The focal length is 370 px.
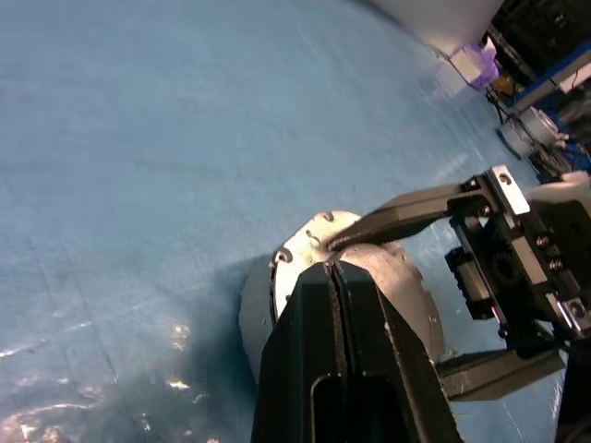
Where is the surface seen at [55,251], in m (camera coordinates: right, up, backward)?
(-0.089, -0.011, -0.136)

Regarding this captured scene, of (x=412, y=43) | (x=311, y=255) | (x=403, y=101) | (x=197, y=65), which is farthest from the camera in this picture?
(x=412, y=43)

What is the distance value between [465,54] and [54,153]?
86.1cm

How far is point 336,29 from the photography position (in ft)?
1.55

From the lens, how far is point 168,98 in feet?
0.71

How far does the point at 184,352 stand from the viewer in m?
0.14

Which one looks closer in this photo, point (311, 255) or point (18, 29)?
point (311, 255)

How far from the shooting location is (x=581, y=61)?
82.8 cm

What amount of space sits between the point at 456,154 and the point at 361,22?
26.5 cm

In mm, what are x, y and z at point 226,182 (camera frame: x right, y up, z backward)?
(-38, 23, -207)

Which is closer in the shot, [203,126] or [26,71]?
[26,71]

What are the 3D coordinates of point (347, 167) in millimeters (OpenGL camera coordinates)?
(43, 45, -296)

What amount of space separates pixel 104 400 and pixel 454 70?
0.88m

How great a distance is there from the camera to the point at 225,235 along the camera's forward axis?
18.7 cm

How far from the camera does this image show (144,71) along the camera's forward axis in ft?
0.71

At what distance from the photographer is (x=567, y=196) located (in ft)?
0.54

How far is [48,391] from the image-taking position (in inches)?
4.46

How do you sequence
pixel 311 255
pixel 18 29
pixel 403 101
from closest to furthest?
pixel 311 255 → pixel 18 29 → pixel 403 101

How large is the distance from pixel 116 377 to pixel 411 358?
0.11 meters

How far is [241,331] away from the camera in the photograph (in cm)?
16.1

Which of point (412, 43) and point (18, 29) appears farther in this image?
point (412, 43)

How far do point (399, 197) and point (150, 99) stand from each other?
14.9cm

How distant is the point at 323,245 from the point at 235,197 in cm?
6.9
